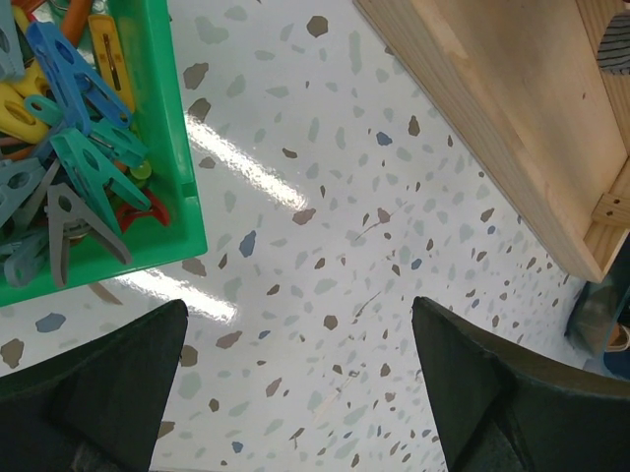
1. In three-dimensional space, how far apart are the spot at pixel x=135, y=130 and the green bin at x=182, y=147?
Roughly 5.8 centimetres.
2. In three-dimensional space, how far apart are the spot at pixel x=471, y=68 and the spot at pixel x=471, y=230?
Roughly 20.5 centimetres.
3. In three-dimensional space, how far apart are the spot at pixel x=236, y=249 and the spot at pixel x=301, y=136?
Roughly 10.2 centimetres.
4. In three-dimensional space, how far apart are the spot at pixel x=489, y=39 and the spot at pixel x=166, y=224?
Roughly 35.9 centimetres.
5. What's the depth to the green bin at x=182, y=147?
Roughly 18.0 centimetres.
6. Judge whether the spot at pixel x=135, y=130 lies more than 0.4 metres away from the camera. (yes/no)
No.
